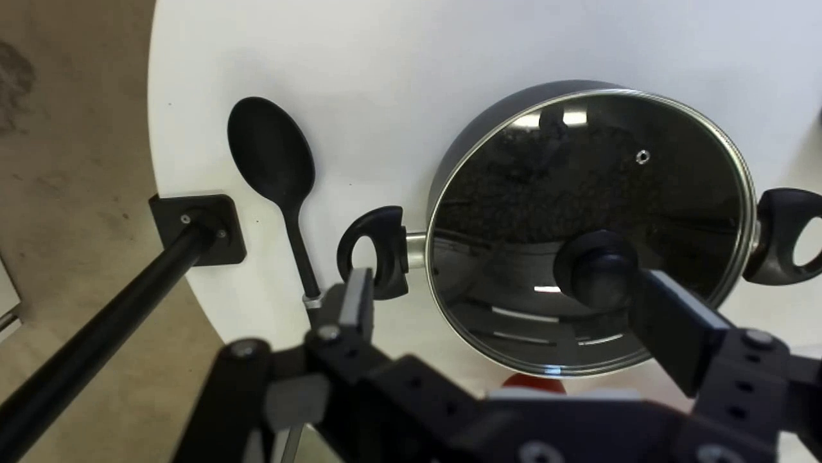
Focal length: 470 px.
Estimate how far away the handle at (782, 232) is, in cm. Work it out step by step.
Actual size ≈ 7.8 cm
Opposite edges: (782, 188), (782, 284)
Size in pixels = 284 - 188 = 96 px
Distance = focal length × actual size / size in pixels = 470 × 7.8 / 96 = 38.2 cm
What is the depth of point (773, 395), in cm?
8.9
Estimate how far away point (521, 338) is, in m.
0.46
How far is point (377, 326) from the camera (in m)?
0.54
